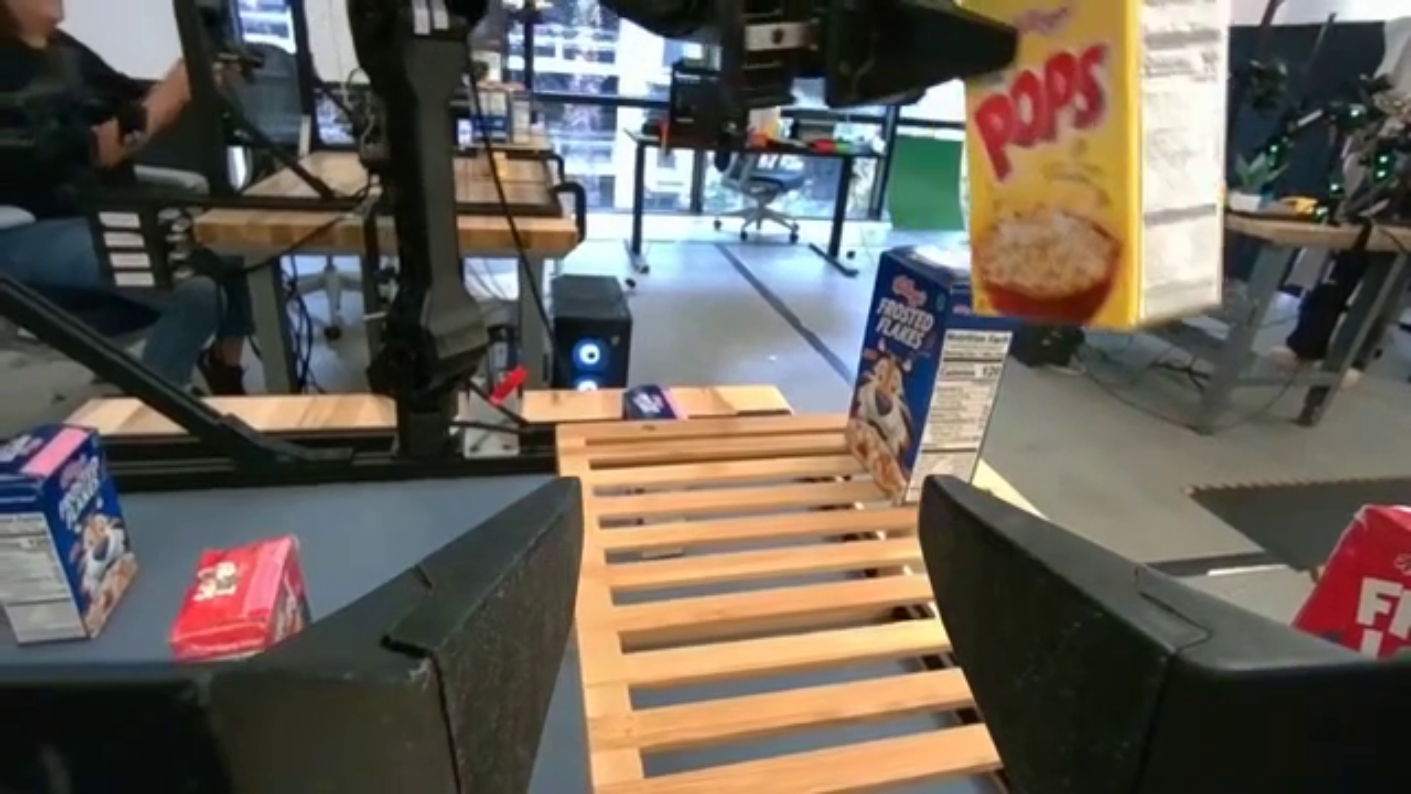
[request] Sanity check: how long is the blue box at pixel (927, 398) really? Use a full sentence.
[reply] At its longest, the blue box at pixel (927, 398) measures roughly 0.132 meters.
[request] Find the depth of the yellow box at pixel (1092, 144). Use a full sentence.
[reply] The z-distance from the camera to the yellow box at pixel (1092, 144) is 0.222 meters.
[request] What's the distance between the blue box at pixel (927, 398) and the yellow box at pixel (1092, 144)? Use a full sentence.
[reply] The actual distance between the blue box at pixel (927, 398) and the yellow box at pixel (1092, 144) is close to 0.159 meters.
